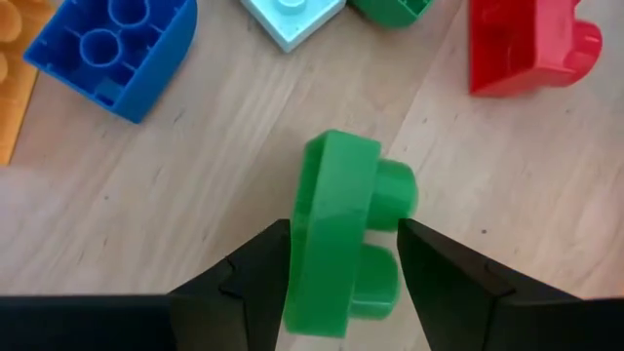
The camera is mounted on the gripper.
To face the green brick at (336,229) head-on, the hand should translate 3mm left and 7mm up.
